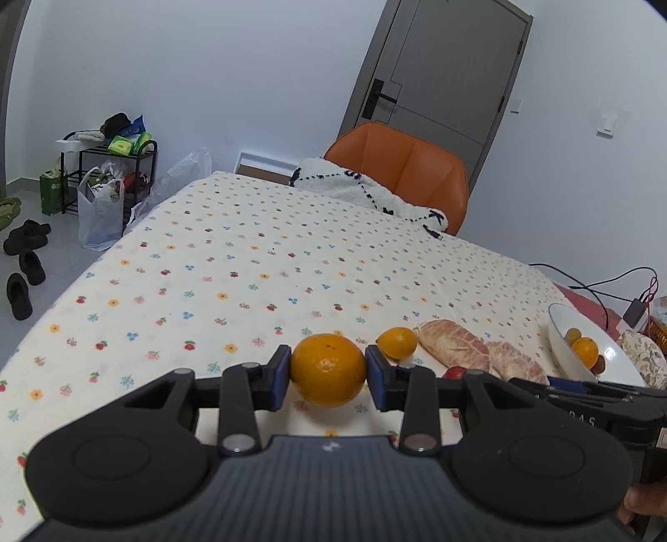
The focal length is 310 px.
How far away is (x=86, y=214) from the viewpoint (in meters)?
1.173

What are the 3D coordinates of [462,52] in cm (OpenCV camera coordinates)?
(73.7, -126.4, 127.3)

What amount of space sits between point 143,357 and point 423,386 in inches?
5.80

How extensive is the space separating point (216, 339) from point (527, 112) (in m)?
1.806

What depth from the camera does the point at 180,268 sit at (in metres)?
0.226

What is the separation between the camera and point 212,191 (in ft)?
1.248

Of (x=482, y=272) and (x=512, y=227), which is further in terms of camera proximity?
(x=512, y=227)

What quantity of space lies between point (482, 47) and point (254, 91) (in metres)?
1.317

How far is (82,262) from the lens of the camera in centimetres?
117.9

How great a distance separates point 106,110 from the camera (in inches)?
50.59

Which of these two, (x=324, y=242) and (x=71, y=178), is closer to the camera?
(x=324, y=242)

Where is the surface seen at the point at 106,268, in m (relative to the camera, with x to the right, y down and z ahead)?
(-0.171, -0.008, 0.193)

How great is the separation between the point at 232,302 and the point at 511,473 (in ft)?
0.662

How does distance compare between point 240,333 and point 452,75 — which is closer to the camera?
point 240,333

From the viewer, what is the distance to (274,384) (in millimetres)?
106

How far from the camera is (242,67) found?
1299 millimetres

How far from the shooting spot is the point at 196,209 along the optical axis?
32.0cm

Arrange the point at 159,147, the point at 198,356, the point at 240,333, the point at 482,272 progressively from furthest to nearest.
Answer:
the point at 159,147 > the point at 482,272 > the point at 240,333 > the point at 198,356

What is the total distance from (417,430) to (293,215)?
0.352 meters

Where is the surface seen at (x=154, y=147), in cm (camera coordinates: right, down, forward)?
(-97.5, -73.0, 141.5)

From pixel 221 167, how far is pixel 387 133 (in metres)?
1.026

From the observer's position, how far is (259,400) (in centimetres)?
10.1

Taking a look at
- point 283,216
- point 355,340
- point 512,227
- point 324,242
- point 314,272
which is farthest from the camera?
point 512,227
